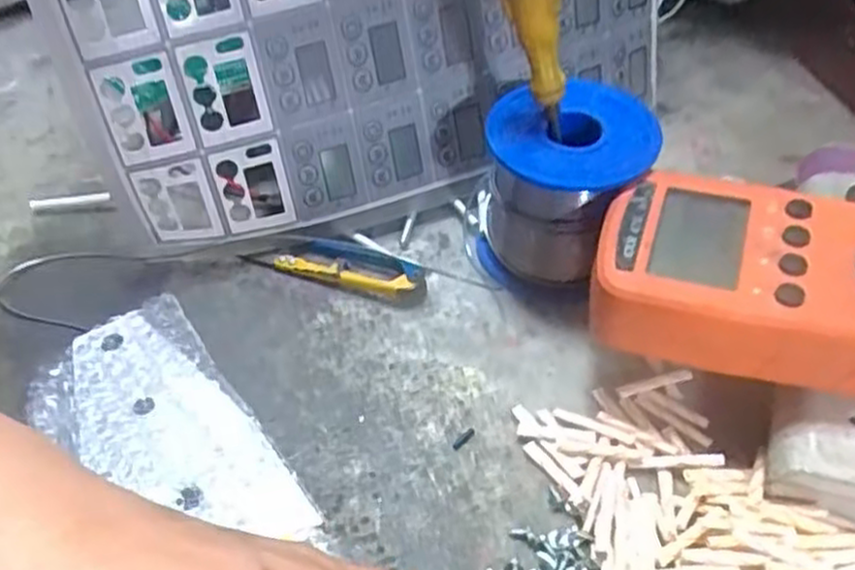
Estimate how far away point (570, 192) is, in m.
0.288
